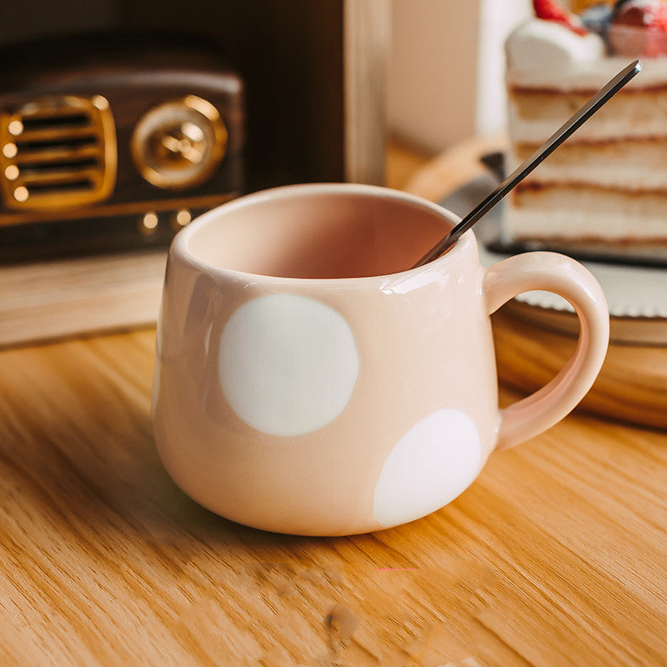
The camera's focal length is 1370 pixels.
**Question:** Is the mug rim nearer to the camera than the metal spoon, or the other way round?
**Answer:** The metal spoon, by the look of it.

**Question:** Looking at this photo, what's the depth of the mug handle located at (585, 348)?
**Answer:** I'd say 15.3 inches.

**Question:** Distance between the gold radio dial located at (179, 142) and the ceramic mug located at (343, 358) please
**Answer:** Close to 7.2 inches.

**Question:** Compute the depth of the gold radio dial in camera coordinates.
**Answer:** I'd estimate 20.4 inches.

